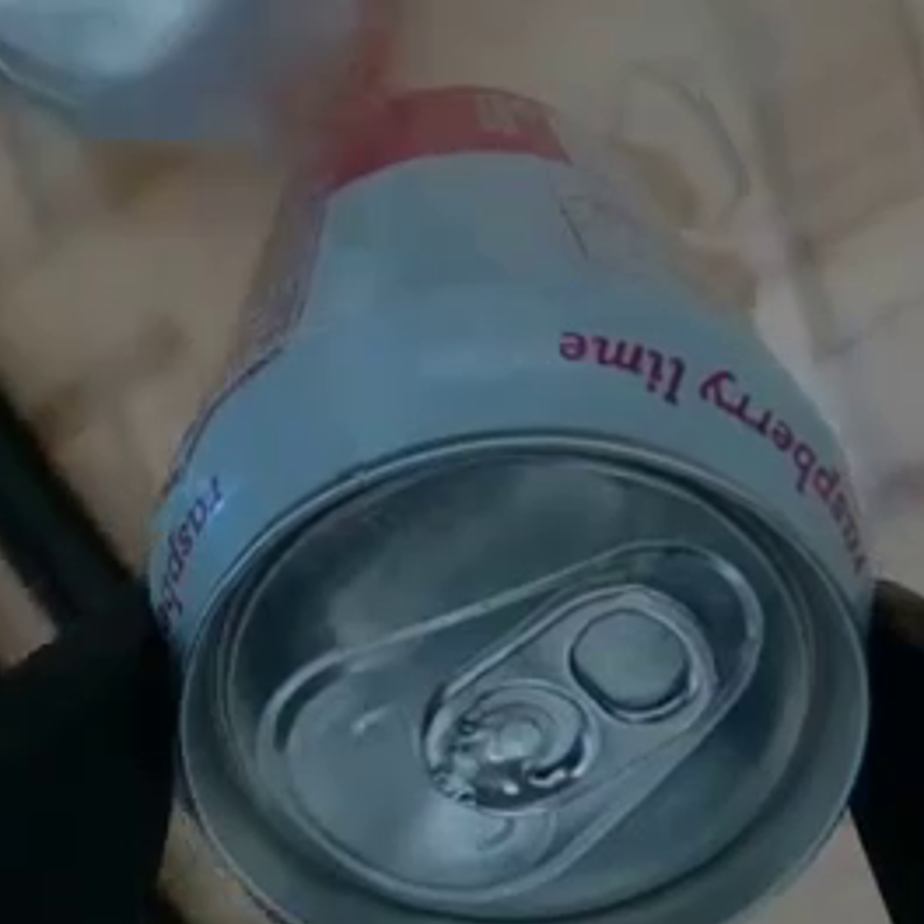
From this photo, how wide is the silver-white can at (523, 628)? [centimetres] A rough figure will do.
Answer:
6 centimetres.
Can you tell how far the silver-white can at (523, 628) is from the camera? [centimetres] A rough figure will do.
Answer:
8 centimetres.
